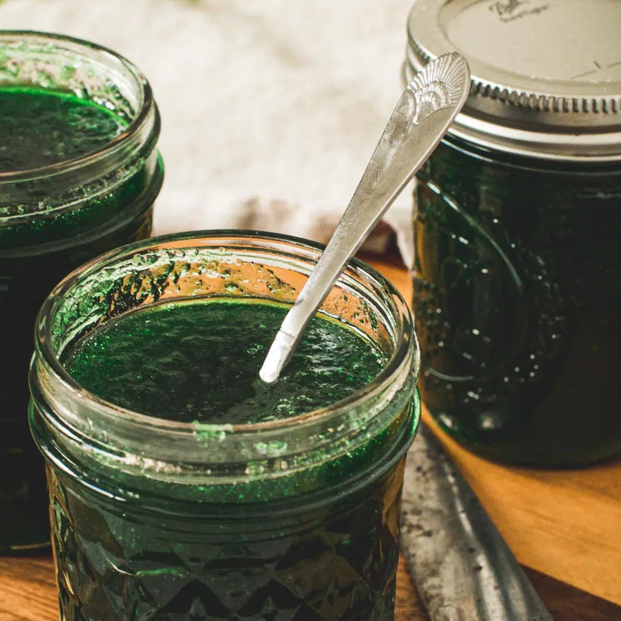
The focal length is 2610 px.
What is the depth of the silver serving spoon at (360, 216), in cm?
48.0
